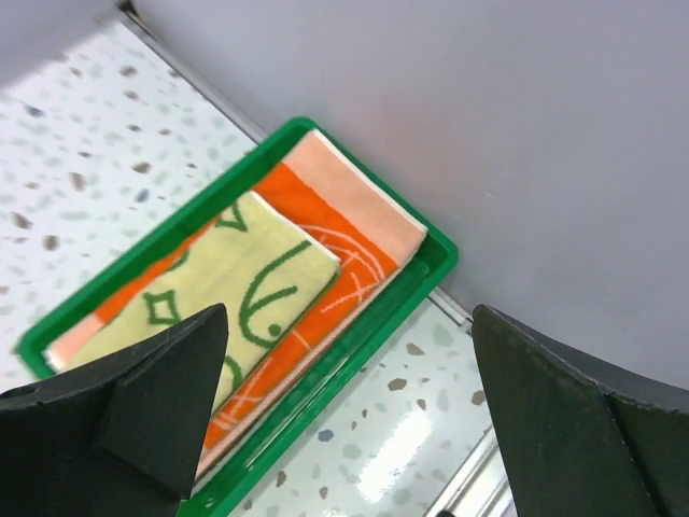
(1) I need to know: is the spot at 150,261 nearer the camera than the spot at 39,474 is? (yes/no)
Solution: no
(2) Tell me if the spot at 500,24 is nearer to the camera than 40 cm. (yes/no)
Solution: yes
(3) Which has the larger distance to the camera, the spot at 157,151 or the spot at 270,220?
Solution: the spot at 157,151
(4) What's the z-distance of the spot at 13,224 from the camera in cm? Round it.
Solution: 47 cm
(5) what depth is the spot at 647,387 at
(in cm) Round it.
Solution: 8 cm
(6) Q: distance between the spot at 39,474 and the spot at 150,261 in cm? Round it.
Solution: 40 cm
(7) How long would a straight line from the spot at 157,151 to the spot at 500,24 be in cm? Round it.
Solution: 43 cm
